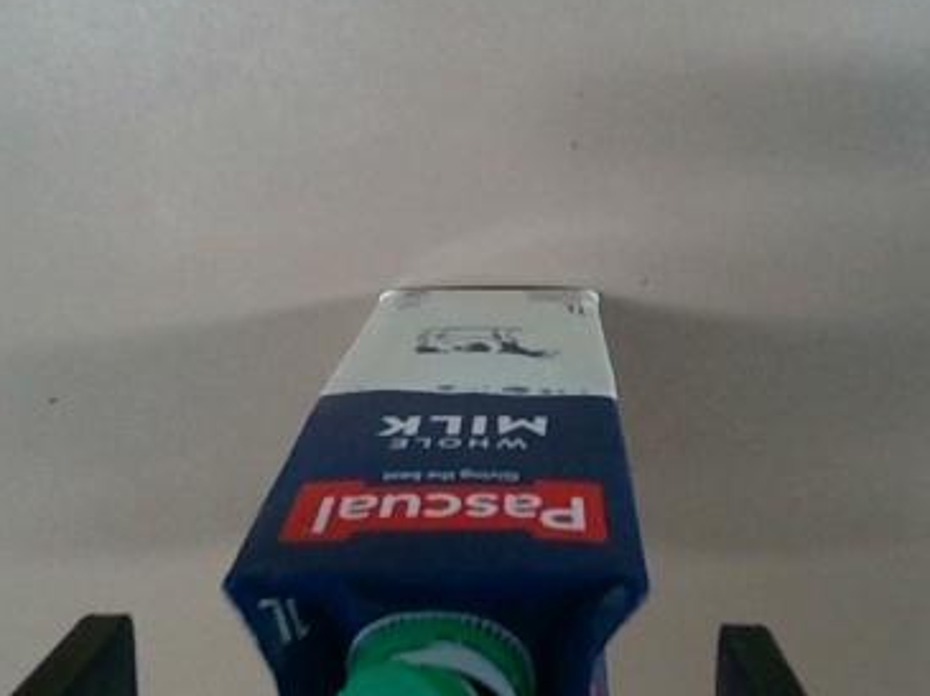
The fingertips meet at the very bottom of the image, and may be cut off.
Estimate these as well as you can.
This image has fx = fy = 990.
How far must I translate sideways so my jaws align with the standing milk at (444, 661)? right 0.003 m
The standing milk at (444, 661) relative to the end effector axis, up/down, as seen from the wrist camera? up 0.008 m
